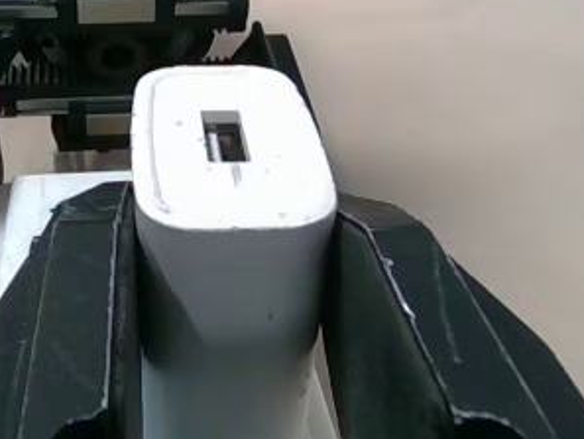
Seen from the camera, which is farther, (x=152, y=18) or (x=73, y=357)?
(x=152, y=18)

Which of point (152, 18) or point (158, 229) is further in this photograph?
point (152, 18)

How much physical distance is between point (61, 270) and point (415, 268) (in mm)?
33

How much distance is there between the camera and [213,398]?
9.5cm

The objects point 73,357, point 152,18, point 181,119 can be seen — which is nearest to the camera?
point 73,357

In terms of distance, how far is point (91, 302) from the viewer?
0.07m

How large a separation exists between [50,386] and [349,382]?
0.03m

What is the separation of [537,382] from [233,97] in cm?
5.1

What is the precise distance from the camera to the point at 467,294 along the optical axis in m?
0.07

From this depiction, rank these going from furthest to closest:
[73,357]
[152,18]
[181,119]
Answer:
[152,18] > [181,119] > [73,357]

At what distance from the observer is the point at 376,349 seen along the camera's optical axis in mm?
76

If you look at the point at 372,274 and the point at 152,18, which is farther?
the point at 152,18

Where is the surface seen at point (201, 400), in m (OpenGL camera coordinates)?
(-0.011, -0.021, -0.095)

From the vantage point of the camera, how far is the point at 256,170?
0.09m

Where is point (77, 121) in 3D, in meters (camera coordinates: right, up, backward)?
(-0.052, 0.024, -0.183)

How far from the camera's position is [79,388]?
60mm

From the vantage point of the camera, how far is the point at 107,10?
16.5cm

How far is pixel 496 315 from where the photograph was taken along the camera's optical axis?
7.4 centimetres

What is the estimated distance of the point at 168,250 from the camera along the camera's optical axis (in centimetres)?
8.1

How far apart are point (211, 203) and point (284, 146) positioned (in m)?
0.01

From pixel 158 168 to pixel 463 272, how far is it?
0.03 m

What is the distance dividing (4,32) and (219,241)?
0.359 ft

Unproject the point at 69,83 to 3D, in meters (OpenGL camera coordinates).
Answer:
(-0.053, 0.032, -0.178)
